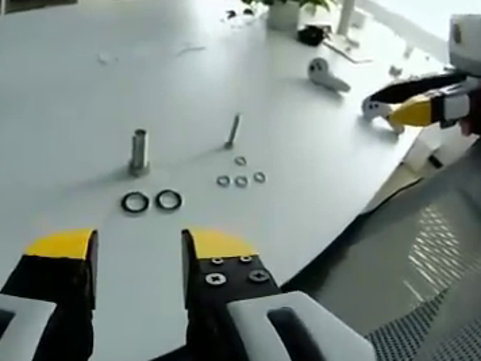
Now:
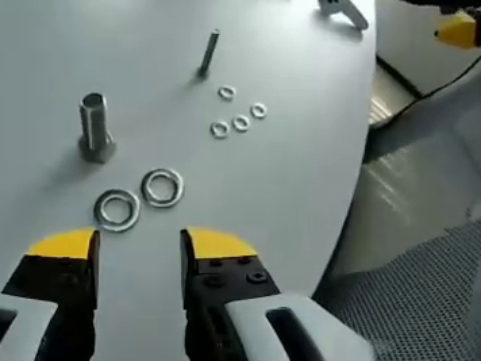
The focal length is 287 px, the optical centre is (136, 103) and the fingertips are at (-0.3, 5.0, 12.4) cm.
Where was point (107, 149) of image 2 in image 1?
[143, 170]
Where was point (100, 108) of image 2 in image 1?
[143, 140]
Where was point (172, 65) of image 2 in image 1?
[210, 135]
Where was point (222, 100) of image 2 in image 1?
[235, 164]
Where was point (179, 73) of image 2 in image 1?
[213, 141]
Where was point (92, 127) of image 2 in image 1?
[137, 151]
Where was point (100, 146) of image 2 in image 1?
[139, 166]
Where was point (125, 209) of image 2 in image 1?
[142, 203]
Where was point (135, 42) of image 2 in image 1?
[190, 116]
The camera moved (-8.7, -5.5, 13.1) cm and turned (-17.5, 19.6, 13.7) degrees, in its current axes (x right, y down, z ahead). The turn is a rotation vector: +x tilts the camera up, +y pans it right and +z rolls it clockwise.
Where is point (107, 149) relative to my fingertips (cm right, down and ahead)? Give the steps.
Same point in image 1: (143, 170)
Lens distortion: small
With the camera's turn undone = (143, 170) rotated by (17.5, -19.6, -13.7) degrees = (49, 91)
Disparity in x = 49 - 107 = -58 px
Pixels from centre = 49 - 136 = -87 px
Depth = (focal length · move right - pixels from centre · move ahead) / disparity = (287 · (-8.7) - (-87) · 13.1) / (-58) = (-2496.9 - (-1139.7)) / (-58) = -1357.2 / (-58) = 23.4 cm
Right of the camera = (x - centre x) · depth / focal length = (107 - 136) · 23.4 / 287 = -2.4 cm
Down from the camera = (y - centre y) · depth / focal length = (149 - 103) · 23.4 / 287 = 3.8 cm
From the fingertips = (right, down, depth) - fingertips = (-2.4, 3.8, 23.4) - (-0.3, 5.0, 12.4) = (-2.1, -1.2, 11.0) cm
If I closed now, would that point be between the fingertips? no
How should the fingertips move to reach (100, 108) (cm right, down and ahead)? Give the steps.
Same point in image 1: (143, 140)
Lens distortion: small
With the camera's turn undone = (143, 140) rotated by (17.5, -19.6, -13.7) degrees = (40, 61)
Disparity in x = 40 - 100 = -60 px
Pixels from centre = 40 - 136 = -96 px
Depth = (focal length · move right - pixels from centre · move ahead) / disparity = (287 · (-8.7) - (-96) · 13.1) / (-60) = (-2496.9 - (-1257.6)) / (-60) = -1239.3 / (-60) = 20.7 cm
Right of the camera = (x - centre x) · depth / focal length = (100 - 136) · 20.7 / 287 = -2.6 cm
Down from the camera = (y - centre y) · depth / focal length = (108 - 103) · 20.7 / 287 = 0.4 cm
From the fingertips = (right, down, depth) - fingertips = (-2.6, 0.4, 20.7) - (-0.3, 5.0, 12.4) = (-2.3, -4.6, 8.3) cm
If I closed now, would that point be between the fingertips? no
